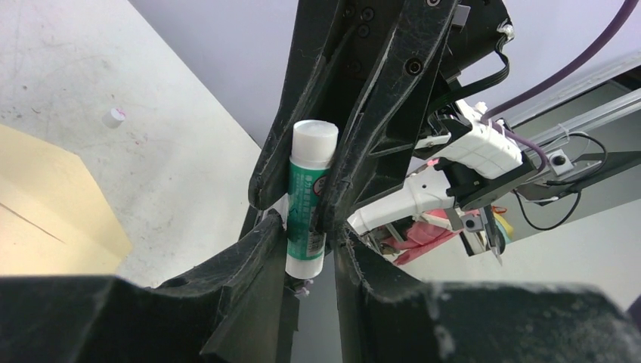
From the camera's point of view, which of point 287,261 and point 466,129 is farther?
point 466,129

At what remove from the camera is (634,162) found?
615mm

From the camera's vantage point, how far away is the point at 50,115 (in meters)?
0.372

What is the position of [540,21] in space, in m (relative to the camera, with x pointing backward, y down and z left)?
(-0.693, -0.351, -0.477)

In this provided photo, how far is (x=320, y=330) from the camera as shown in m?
0.644

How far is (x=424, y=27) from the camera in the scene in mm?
143

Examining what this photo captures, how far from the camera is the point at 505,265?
7.869ft

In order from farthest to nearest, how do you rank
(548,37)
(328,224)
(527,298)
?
1. (548,37)
2. (328,224)
3. (527,298)

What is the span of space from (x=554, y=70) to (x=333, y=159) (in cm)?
88.0

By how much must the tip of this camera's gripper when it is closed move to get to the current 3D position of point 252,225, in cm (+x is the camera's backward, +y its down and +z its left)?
(-45.7, 5.7, 11.8)

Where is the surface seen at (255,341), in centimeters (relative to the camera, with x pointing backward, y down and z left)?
(-8.7, 4.1, 1.7)

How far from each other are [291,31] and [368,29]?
1.844ft

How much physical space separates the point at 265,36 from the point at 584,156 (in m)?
0.745

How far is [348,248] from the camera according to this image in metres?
0.101

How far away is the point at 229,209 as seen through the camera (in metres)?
0.572

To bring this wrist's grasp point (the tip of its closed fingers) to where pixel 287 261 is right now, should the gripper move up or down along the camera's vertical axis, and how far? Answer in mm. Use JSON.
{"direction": "down", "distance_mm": 18}

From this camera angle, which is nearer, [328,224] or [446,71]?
[328,224]

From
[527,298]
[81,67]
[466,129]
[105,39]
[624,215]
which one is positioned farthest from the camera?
[624,215]

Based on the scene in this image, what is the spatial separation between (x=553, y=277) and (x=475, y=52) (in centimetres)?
254.2

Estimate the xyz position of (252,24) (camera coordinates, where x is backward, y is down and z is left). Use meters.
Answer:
(-0.658, -0.326, 0.133)

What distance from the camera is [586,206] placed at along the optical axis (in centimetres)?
226.7

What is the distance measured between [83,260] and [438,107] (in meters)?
0.377

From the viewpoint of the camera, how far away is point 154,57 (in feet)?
1.895

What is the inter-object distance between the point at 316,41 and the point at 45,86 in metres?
0.400

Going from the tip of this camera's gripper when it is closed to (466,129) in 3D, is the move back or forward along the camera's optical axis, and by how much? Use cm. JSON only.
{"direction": "forward", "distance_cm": 17.6}

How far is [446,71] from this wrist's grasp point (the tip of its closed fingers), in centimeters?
16.9

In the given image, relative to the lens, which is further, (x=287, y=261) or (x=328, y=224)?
(x=287, y=261)
